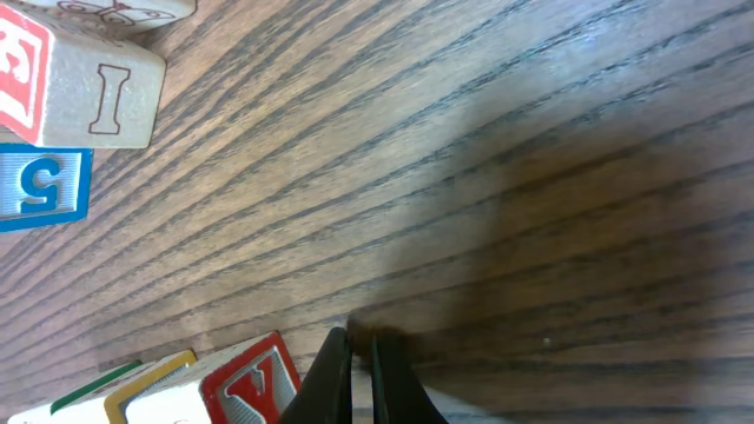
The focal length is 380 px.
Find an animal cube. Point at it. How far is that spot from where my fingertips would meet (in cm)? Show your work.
Where the fingertips would meet: pixel (372, 350), depth ~ 9.5 cm
Animal cube: pixel (79, 77), depth ~ 9.6 cm
Ahead = object depth - fingertip depth = 9.6 - 9.5 = 0.1 cm
Right of the fingertips ~ -7.5 cm
Down from the fingertips ~ -6.9 cm
Distance = sqrt(ahead**2 + right**2 + down**2) = sqrt(0.1**2 + (-7.5)**2 + (-6.9)**2) = 10.2 cm
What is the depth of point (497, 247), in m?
0.08
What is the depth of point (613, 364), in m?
0.08
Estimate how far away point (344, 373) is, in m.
0.07
